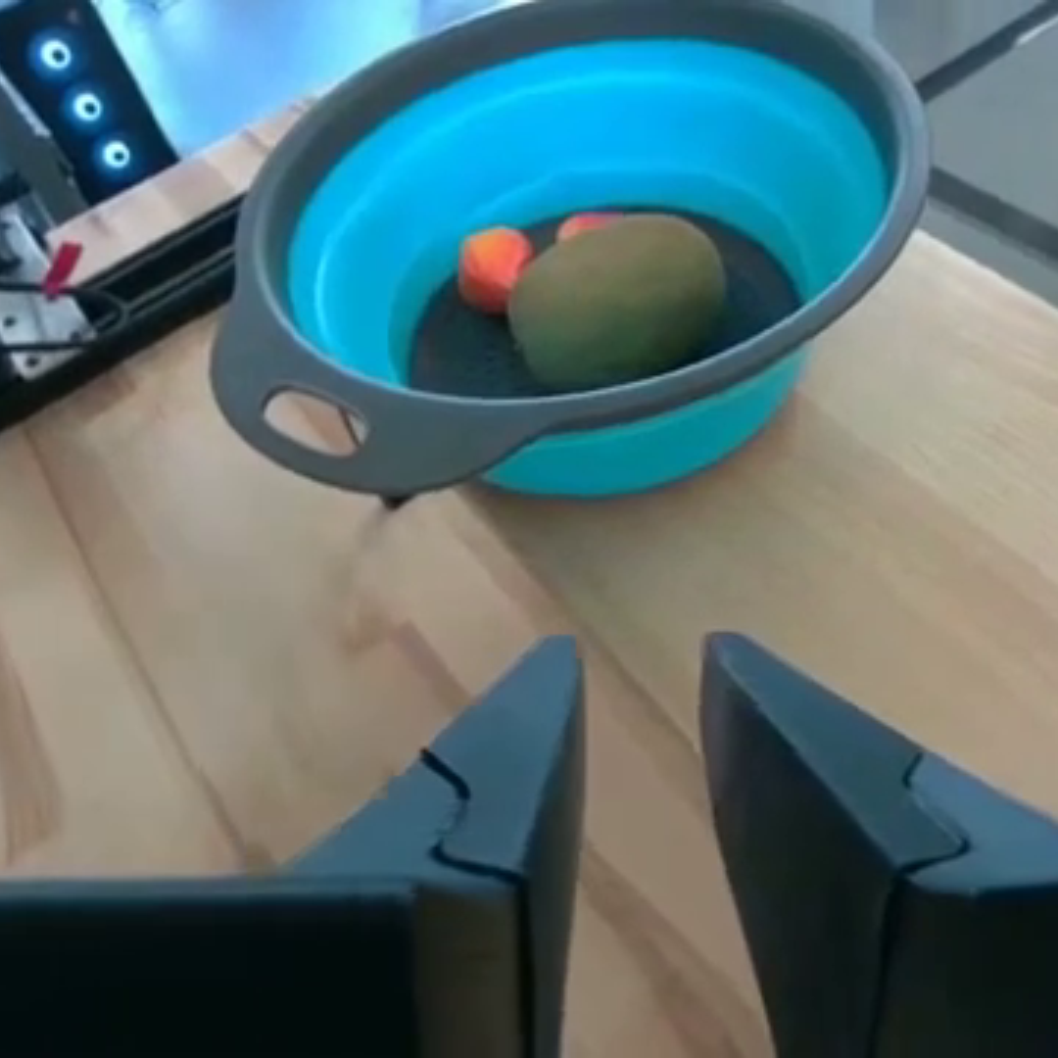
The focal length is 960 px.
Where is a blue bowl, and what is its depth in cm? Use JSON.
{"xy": [709, 107], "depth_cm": 33.7}
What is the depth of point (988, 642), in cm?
25.8
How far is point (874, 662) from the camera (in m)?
0.260
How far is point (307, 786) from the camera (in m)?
0.428
